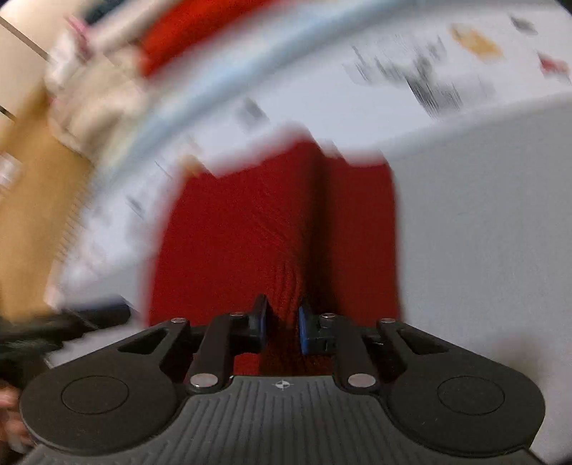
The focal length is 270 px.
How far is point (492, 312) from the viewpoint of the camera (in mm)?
164

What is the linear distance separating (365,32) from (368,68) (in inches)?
6.82

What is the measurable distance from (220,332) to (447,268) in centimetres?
20.2

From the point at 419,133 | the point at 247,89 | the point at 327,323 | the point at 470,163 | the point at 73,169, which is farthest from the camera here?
the point at 73,169

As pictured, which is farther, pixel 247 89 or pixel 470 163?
pixel 247 89

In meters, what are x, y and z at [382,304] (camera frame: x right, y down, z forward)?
(0.082, 0.053, 0.209)

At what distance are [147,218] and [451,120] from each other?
57.8 centimetres

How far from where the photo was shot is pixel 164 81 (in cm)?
68.6

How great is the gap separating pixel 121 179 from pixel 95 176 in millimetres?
506

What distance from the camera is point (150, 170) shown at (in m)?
0.635

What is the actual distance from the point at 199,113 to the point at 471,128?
0.630m

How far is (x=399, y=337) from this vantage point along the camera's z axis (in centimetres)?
7.5

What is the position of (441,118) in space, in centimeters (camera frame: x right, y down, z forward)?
(19.0, -14.8, 25.7)

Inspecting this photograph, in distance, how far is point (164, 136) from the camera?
69.0 centimetres

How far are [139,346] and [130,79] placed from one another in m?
1.071

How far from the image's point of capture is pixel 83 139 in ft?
2.934

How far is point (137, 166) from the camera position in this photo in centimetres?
72.4

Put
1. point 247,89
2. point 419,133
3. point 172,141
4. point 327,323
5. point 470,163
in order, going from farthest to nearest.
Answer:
point 172,141
point 247,89
point 419,133
point 470,163
point 327,323

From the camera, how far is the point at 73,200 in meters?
1.015

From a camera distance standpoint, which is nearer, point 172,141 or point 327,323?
point 327,323

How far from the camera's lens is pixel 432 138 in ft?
0.836

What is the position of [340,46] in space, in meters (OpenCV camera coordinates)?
(0.116, -0.402, 0.437)
